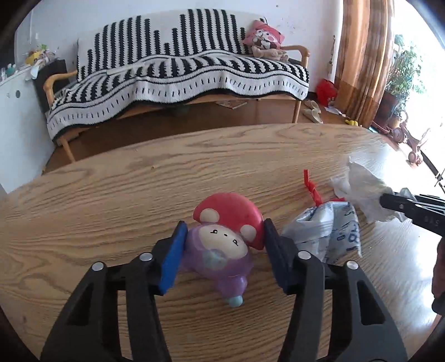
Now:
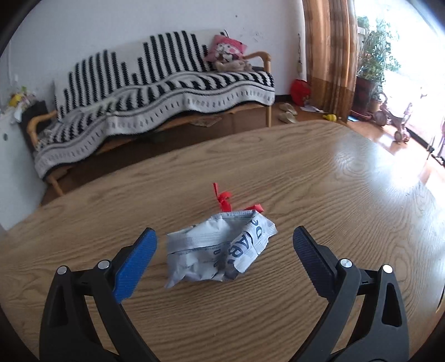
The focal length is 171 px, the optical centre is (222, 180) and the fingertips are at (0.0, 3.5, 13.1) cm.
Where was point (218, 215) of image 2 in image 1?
[329, 204]
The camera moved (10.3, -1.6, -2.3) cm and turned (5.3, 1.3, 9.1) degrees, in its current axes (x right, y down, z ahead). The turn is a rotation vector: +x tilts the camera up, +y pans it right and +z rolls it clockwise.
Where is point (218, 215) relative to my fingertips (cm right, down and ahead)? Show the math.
Same point in image 1: (329, 204)
Lens distortion: too large to triangulate
Estimated depth ≈ 15.6 cm
Right of the camera = (x - centre x) × depth / focal length = (218 - 222) × 15.6 / 171 = -0.4 cm
Down from the camera = (y - centre y) × depth / focal length = (215 - 180) × 15.6 / 171 = 3.2 cm
From the fingertips = (right, down, depth) - fingertips = (-0.4, 3.2, 15.6) - (0.0, 3.5, 13.1) = (-0.4, -0.3, 2.5) cm
Would the fingertips close on that exact spot? no
